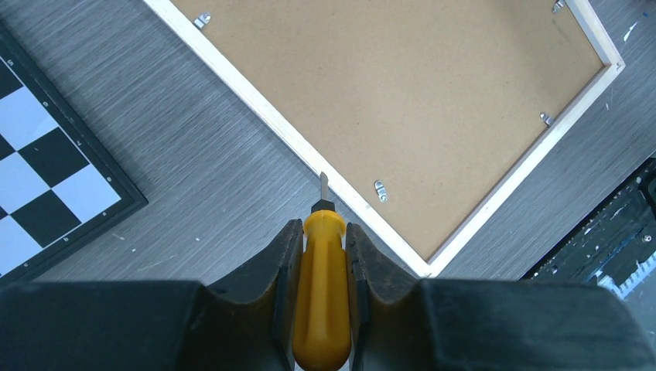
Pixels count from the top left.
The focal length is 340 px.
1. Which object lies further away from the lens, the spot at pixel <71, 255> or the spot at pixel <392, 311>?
The spot at pixel <71, 255>
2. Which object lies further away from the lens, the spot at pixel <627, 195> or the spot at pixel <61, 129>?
The spot at pixel <627, 195>
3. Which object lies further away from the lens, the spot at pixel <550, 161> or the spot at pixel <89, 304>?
The spot at pixel <550, 161>
